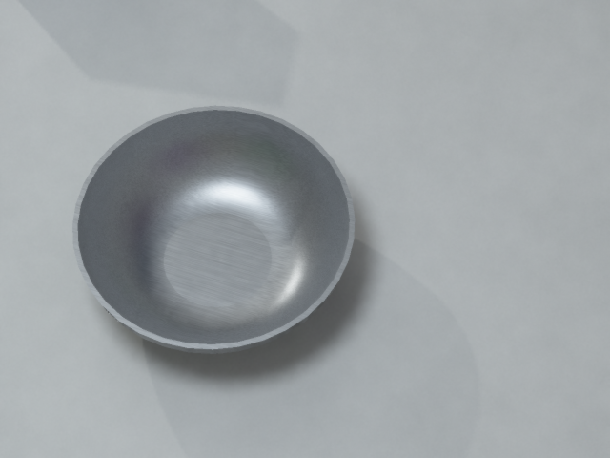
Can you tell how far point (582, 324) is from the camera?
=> The camera is 90.6 cm from point (582, 324).
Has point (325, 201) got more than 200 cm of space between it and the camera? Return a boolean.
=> false
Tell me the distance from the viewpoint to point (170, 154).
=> It's 93.8 cm away.
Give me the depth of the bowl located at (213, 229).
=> Approximately 93.5 cm.
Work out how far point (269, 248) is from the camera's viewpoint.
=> 92.8 cm, roughly.
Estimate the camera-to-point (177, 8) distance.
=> That's 102.5 cm.
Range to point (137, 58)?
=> Maybe 100.4 cm.
